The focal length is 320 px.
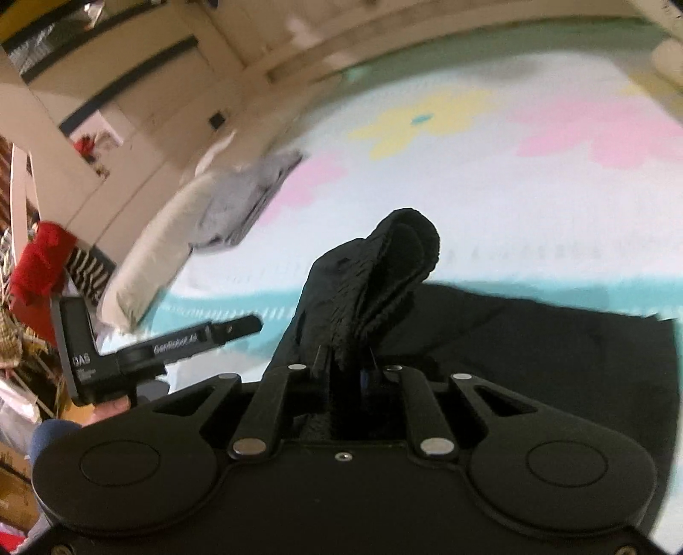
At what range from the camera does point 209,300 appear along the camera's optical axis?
1.857 ft

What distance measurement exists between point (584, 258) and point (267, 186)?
0.665m

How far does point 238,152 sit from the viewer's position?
3.091 feet

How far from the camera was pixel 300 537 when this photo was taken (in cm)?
3.7

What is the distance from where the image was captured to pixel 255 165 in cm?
81.1

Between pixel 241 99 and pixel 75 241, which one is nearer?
pixel 75 241

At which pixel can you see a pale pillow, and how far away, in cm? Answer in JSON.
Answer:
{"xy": [145, 265], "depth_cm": 69.8}

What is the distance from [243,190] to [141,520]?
778 mm

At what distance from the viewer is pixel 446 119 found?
0.565 meters

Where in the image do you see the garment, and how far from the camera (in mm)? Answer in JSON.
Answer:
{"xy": [534, 342], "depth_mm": 238}

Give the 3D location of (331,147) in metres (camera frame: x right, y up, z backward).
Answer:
(-0.030, 0.339, -0.731)

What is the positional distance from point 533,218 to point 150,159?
1196 mm

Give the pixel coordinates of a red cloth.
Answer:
(39,261)

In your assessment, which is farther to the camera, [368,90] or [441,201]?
[368,90]

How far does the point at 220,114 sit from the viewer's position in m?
1.163

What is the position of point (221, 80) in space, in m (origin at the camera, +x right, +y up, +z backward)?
(-0.545, 0.918, -1.142)

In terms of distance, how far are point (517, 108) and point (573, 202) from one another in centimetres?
29.8

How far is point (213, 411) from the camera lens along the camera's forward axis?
0.069 meters

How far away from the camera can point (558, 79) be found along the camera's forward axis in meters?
0.466

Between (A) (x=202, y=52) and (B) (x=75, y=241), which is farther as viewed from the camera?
(A) (x=202, y=52)

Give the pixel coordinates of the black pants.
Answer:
(372, 278)
